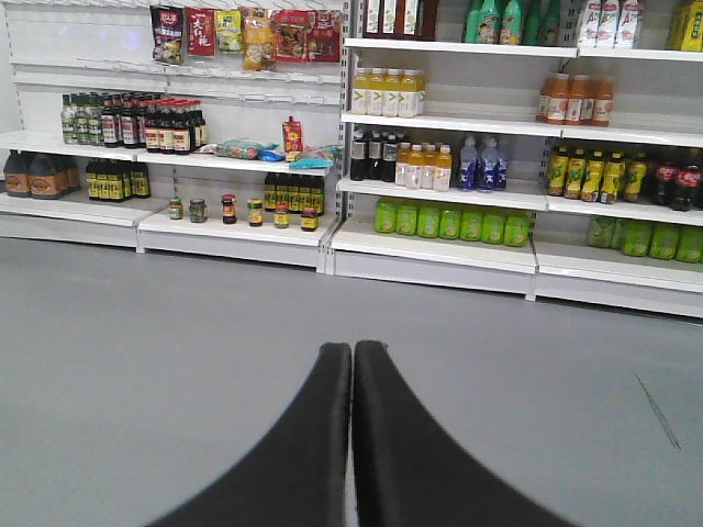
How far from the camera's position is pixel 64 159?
111.93 inches

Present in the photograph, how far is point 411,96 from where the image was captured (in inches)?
85.47

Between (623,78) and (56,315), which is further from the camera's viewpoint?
(623,78)

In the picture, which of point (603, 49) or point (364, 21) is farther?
point (364, 21)

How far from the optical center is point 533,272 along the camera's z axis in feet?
7.304

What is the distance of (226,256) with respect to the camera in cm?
251.4

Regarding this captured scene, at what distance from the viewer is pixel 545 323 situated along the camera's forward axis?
2.098m

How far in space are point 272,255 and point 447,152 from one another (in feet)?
2.926

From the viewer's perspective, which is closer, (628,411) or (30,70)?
(628,411)

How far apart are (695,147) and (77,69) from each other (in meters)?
2.843

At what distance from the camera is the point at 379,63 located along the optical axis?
2430 mm

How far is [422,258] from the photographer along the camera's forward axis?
2307mm

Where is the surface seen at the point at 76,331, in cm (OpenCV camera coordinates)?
(-93.8, 29.3, 190.5)

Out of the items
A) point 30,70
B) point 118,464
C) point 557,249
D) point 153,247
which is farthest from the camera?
point 30,70

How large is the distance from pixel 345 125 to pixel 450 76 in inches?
20.38

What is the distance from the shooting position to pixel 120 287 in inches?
88.06

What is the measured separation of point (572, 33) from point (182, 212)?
1880 millimetres

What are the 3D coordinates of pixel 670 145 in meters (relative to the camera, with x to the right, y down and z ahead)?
(1.309, -0.410, 2.212)

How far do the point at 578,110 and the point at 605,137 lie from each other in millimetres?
161

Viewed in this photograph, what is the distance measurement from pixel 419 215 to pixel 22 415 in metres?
1.651

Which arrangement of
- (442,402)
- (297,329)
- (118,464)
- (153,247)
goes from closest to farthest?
(118,464)
(442,402)
(297,329)
(153,247)

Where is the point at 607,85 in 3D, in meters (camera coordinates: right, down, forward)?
(1.027, -0.637, 2.153)

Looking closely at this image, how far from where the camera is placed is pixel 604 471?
137.7 cm
